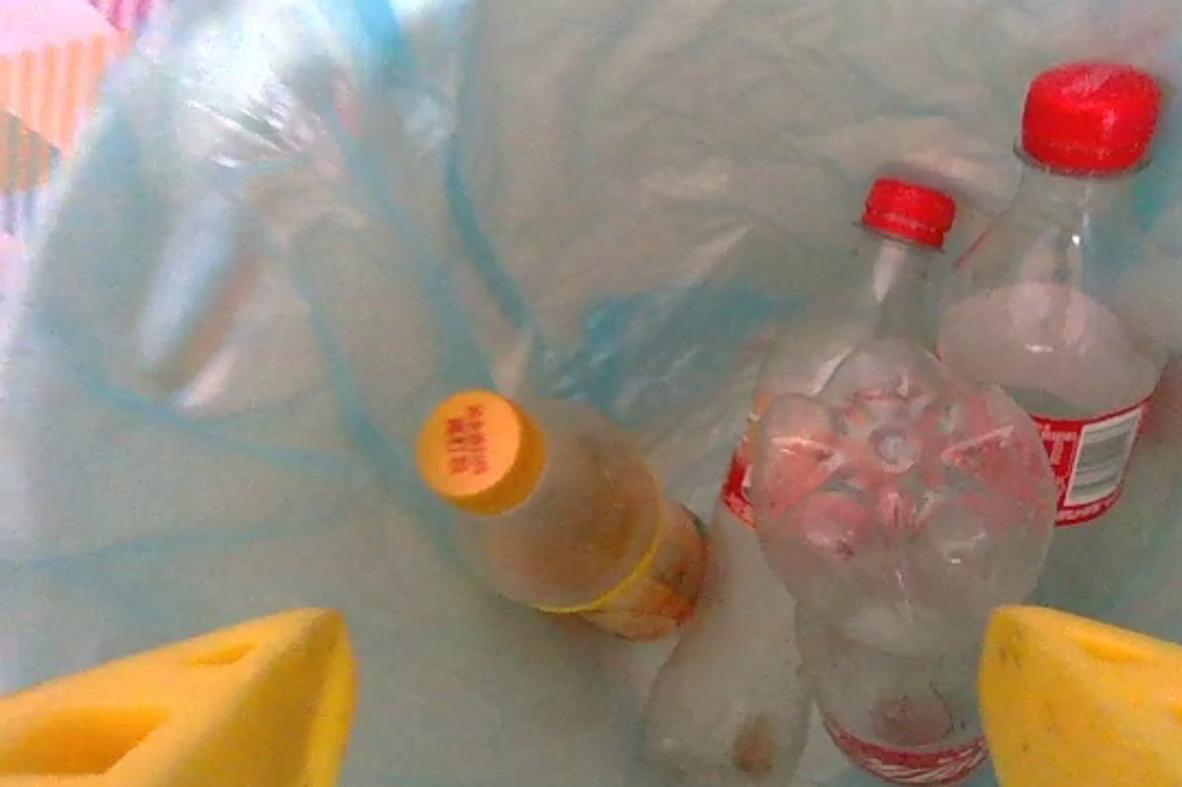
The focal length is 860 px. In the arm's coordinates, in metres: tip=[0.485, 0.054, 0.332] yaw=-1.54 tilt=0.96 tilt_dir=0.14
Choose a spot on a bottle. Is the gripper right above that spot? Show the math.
Bottle: at (566, 525)
Where the gripper would land: (778, 749)
Error right in the picture: about -0.050 m
Error up in the picture: about 0.054 m
Picture right, in the arm's axes = (cos(yaw), sin(yaw)) = (cos(-1.54), sin(-1.54)) = (0.031, -1.000)
Picture up, in the arm's axes = (-sin(yaw), cos(yaw)) = (1.000, 0.031)
Move = error right * picture right + error up * picture up = -0.050 * (0.031, -1.000) + 0.054 * (1.000, 0.031) = (0.052, 0.052) m
New position = tip + move = (0.485, 0.054) + (0.052, 0.052) = (0.537, 0.106) m
Length of the move = sqrt(0.052^2 + 0.052^2) = 0.074 m
Lined up (within 0.02 m)? 0.074 >= 0.02, so no
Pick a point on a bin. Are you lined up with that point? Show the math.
Bin: at (533, 108)
Where the gripper would land: (778, 749)
Error right in the picture: about -0.046 m
Error up in the picture: about 0.150 m
Picture right, in the arm's axes = (cos(yaw), sin(yaw)) = (cos(-1.54), sin(-1.54)) = (0.031, -1.000)
Picture up, in the arm's axes = (-sin(yaw), cos(yaw)) = (1.000, 0.031)
Move = error right * picture right + error up * picture up = -0.046 * (0.031, -1.000) + 0.150 * (1.000, 0.031) = (0.149, 0.051) m
New position = tip + move = (0.485, 0.054) + (0.149, 0.051) = (0.634, 0.105) m
Length of the move = sqrt(0.149^2 + 0.051^2) = 0.157 m
Lined up (within 0.02 m)? 0.157 >= 0.02, so no
